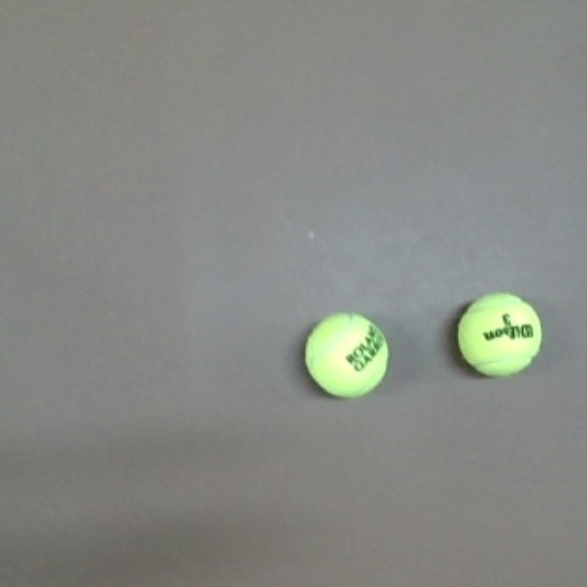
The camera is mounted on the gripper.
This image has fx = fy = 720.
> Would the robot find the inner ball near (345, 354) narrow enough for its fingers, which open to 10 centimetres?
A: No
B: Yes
B
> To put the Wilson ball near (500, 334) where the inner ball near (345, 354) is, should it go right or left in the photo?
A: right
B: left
B
